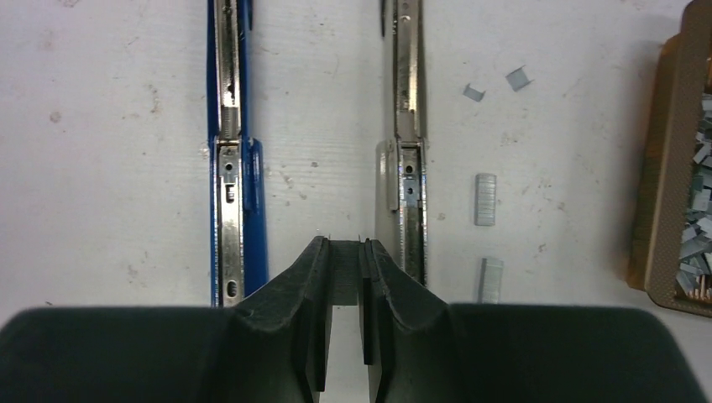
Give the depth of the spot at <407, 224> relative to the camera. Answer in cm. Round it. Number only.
22

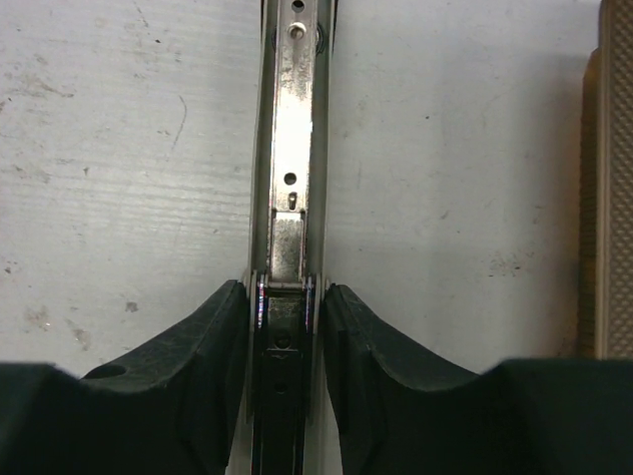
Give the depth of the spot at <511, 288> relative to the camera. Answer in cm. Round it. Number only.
17

